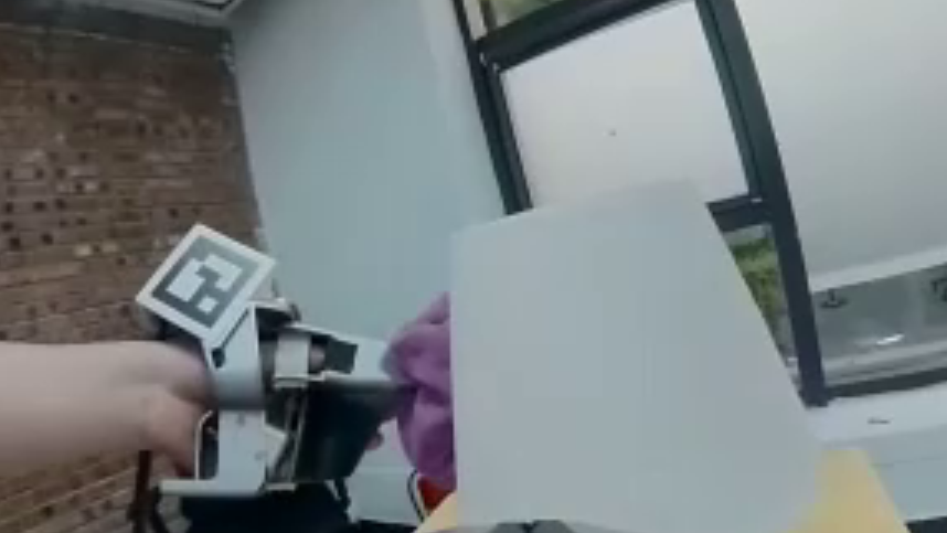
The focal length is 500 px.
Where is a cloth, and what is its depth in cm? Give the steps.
Position in the image: (415, 359)
Edges: (416, 320), (422, 472)
Size in pixels = sqrt((422 - 416)^2 + (472 - 320)^2) = 152 px
Real size: about 9.6 cm
Depth = focal length * real size / size in pixels = 500 * 9.6 / 152 = 31.6 cm
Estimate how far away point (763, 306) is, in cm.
158.7
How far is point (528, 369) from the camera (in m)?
0.22
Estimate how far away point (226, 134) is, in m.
2.06
